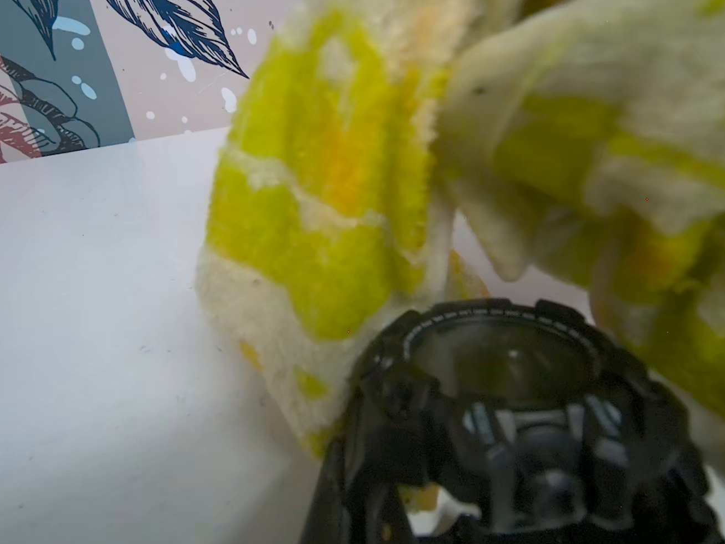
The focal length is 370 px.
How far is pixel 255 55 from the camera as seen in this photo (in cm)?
44.7

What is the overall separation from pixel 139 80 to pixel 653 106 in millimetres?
474

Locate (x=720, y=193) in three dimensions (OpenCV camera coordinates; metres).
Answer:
(0.060, -0.012, 0.063)

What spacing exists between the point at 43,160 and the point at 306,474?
0.392 metres

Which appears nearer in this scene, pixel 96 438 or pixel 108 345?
pixel 96 438

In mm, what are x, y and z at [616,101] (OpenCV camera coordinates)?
(42, -27, 62)

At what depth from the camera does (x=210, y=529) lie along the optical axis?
0.115m

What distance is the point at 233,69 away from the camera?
0.439 metres

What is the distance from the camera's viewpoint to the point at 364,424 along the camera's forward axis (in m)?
0.081

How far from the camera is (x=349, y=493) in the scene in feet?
0.253

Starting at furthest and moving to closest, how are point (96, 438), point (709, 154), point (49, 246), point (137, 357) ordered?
point (49, 246)
point (137, 357)
point (96, 438)
point (709, 154)

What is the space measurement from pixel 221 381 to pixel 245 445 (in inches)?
1.17

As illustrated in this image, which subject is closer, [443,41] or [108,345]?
[443,41]

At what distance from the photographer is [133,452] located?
131mm

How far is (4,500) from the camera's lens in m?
0.119

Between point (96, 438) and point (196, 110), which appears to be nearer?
point (96, 438)

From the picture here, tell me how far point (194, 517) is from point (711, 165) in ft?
0.489

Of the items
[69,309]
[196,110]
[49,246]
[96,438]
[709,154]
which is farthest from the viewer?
[196,110]

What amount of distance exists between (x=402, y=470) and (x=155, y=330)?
0.465 ft

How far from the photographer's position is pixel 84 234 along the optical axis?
0.780ft

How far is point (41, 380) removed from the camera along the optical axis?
0.152 meters

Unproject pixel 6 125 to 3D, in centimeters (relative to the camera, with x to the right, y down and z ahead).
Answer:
(-34.9, -13.4, 34.7)

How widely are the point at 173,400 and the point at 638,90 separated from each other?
0.540 feet
